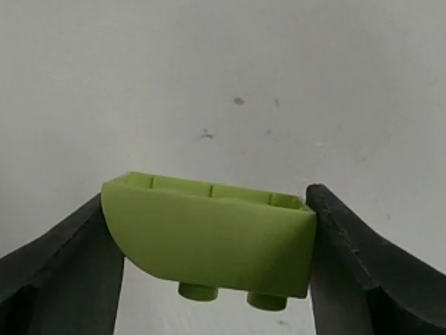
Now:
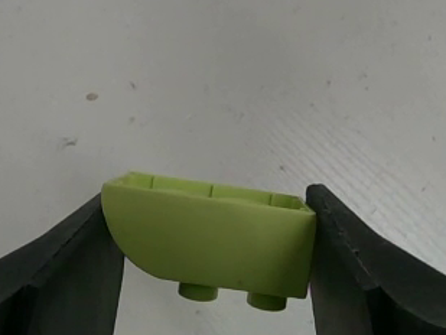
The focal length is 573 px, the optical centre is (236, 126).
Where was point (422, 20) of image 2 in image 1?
out of view
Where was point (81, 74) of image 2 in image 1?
[235, 78]
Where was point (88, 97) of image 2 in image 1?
[236, 100]
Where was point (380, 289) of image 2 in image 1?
on the gripper
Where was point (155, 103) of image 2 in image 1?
[292, 123]
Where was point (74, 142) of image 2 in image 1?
[213, 135]
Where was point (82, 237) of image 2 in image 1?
on the gripper
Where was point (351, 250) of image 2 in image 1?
on the gripper
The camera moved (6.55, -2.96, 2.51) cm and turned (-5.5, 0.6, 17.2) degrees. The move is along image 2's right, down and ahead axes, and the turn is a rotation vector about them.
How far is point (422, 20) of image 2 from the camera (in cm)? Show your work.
Match in image 1: out of view, so can't triangulate
Depth by eye ≈ 31.8 cm
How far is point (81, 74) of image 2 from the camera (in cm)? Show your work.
Match in image 1: (235, 78)
Lens distortion: small
Without the rotation = (235, 78) rotated by (5.5, -0.6, -17.2) degrees = (206, 26)
Parallax in x = 206 - 81 = 125 px
Pixels from centre = 206 - 236 = -30 px
Depth = (focal length · move right - pixels from centre · move ahead) / parallax = (573 · 6.55 - (-30) · 2.51) / 125 = (3753.15 - (-75.3)) / 125 = 3828.45 / 125 = 30.6 cm
